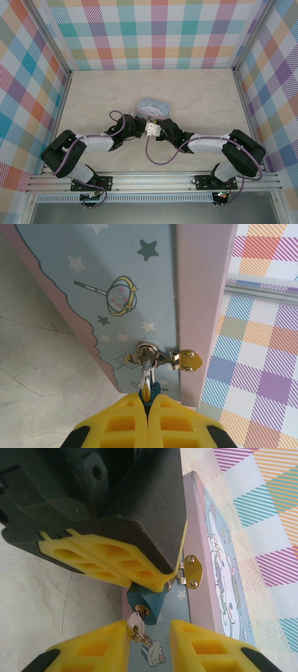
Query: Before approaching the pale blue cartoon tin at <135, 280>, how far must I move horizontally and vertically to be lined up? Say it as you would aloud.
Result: Left by five millimetres, up by sixty millimetres.
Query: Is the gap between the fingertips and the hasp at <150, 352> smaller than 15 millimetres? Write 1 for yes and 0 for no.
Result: 0
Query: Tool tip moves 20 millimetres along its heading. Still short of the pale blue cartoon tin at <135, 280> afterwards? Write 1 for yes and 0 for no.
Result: 0
